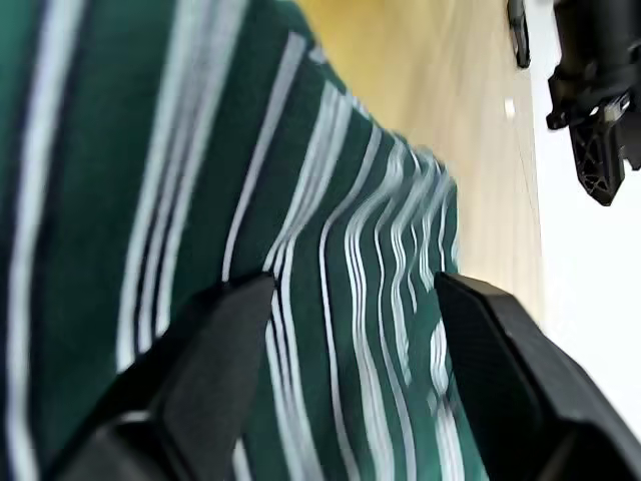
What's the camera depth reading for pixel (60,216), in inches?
Roughly 2.9 inches.
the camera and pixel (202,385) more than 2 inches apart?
Yes.
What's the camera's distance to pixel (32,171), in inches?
Roughly 2.7 inches.
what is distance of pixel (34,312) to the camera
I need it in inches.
Roughly 2.8 inches.
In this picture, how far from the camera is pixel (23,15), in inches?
Roughly 2.5 inches.
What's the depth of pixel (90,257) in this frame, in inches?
Roughly 3.1 inches.
